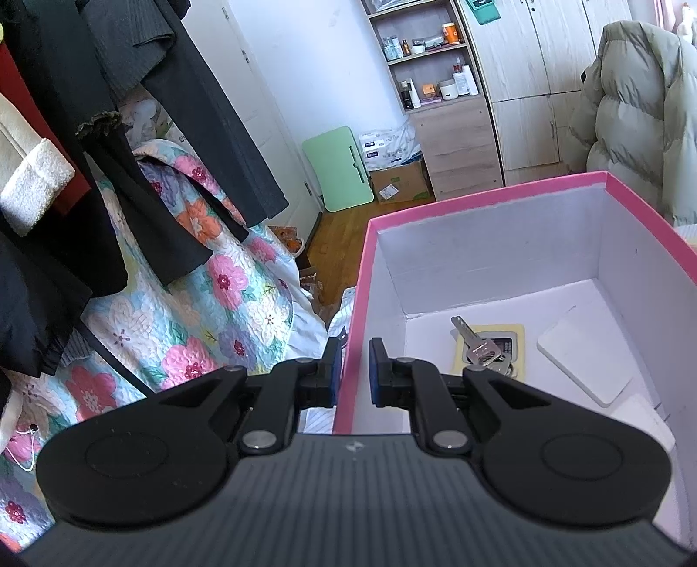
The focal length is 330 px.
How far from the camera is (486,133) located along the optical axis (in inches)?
64.82

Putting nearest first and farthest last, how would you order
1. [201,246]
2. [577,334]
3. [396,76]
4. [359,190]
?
1. [577,334]
2. [201,246]
3. [396,76]
4. [359,190]

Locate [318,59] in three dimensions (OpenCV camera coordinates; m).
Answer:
(-0.217, -1.374, 1.819)

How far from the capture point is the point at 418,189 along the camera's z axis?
2.077 metres

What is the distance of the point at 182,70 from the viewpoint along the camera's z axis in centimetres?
63.5

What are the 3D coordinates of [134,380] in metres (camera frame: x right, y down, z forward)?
(-0.461, 0.240, 0.546)

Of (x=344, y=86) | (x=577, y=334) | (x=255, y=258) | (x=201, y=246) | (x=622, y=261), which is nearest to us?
(x=622, y=261)

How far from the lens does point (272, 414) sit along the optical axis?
0.221 feet

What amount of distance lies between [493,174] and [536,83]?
2.114ft

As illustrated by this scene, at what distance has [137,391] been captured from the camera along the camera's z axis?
55.9 cm

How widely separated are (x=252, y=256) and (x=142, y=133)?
0.533 m

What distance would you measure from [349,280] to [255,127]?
3.599 ft

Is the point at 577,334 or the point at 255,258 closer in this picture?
the point at 577,334

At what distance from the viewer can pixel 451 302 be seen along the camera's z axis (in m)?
0.285

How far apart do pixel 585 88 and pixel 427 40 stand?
3.403 ft

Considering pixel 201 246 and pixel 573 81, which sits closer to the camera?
pixel 201 246

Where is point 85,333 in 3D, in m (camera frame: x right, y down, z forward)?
(-0.522, 0.129, 0.466)

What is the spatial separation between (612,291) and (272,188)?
0.790 metres

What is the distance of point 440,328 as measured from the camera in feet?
0.917

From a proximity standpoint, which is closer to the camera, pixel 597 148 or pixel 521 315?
pixel 521 315

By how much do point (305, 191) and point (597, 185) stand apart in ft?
7.315

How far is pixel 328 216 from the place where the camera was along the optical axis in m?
2.434

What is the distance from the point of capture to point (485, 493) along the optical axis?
0.043 m
